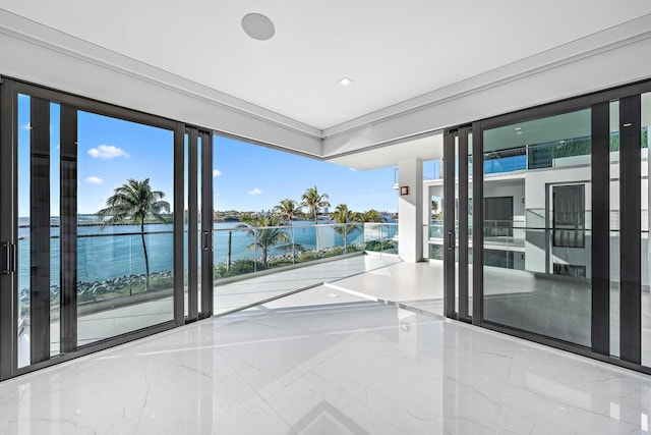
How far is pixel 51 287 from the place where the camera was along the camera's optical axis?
7.54 ft

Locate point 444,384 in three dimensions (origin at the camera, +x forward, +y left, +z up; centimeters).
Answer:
(206, -90, -127)

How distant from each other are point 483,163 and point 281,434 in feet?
10.3

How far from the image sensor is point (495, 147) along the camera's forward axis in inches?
117

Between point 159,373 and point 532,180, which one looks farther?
point 532,180

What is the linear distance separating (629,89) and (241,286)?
525 centimetres

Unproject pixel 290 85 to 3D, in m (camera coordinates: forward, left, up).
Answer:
(3.03, 0.39, 1.49)

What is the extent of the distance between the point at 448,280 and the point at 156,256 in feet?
11.2

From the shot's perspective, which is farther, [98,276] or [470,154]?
[470,154]

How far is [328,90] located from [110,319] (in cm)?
333

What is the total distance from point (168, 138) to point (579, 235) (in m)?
4.29

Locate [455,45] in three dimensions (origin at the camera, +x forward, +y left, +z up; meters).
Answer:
(2.33, -1.12, 1.48)

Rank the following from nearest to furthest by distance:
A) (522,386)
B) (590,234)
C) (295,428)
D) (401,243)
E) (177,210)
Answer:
1. (295,428)
2. (522,386)
3. (590,234)
4. (177,210)
5. (401,243)

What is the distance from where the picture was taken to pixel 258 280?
5195 millimetres

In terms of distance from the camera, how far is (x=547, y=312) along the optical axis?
2.70 m

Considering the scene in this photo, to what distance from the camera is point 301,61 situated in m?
2.57

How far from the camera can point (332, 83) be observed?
299 cm

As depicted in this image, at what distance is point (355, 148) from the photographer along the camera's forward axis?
4.26 metres

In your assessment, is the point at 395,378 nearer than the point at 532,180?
Yes

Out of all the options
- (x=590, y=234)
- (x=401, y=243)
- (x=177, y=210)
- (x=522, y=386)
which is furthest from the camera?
(x=401, y=243)

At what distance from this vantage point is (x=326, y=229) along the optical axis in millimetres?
7180

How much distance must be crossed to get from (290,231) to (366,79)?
3982 millimetres

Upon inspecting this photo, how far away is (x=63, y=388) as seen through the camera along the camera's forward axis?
2.00m
